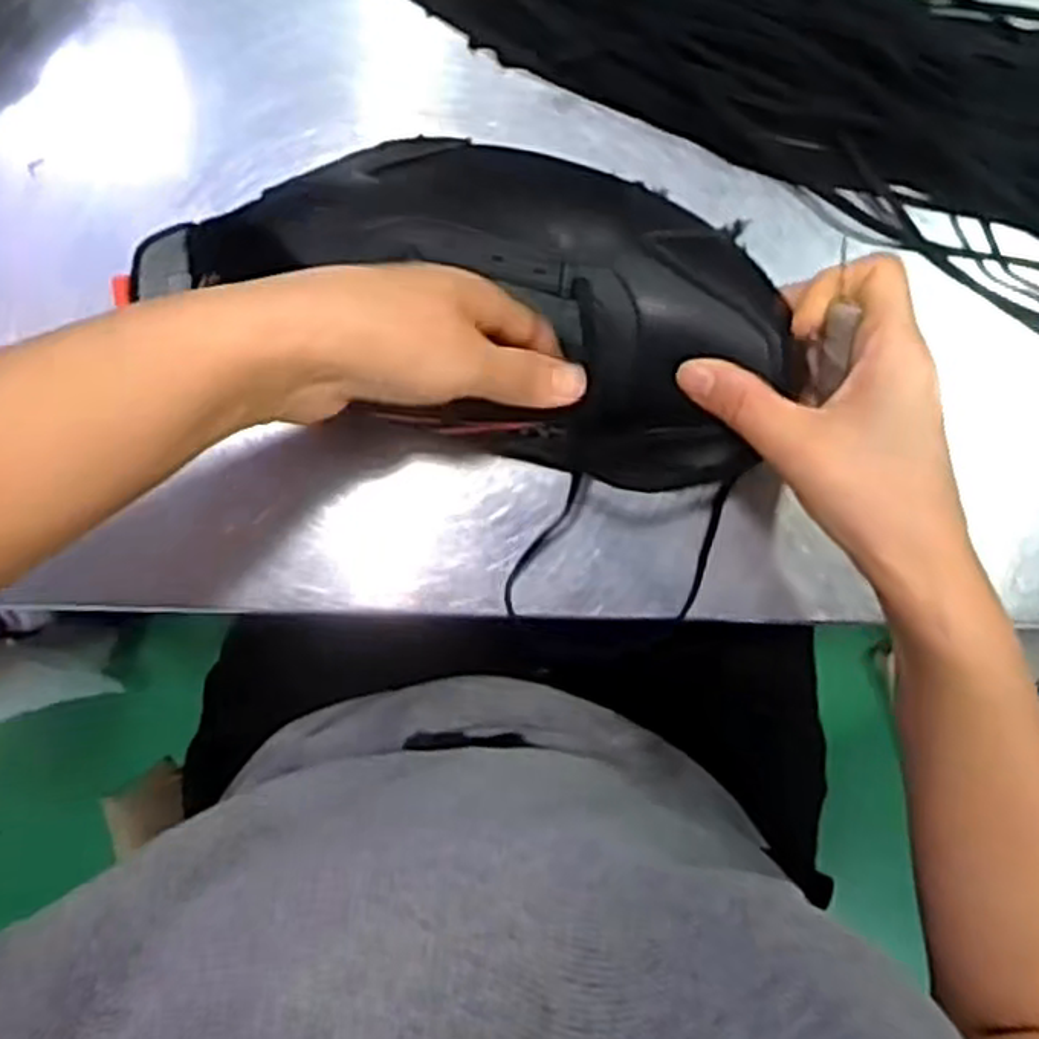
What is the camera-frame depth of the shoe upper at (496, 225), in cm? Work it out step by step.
Opposite edges: (175, 224), (755, 465)
Real span parallel to the image plane ≈ 24.0 cm
Span in the image = √((755 − 175)² + (465 − 224)²) = 628 px
Focal length ≈ 990 px
Depth = focal length × real span / span in the image = 990 × 24.0 / 628 = 37.8 cm
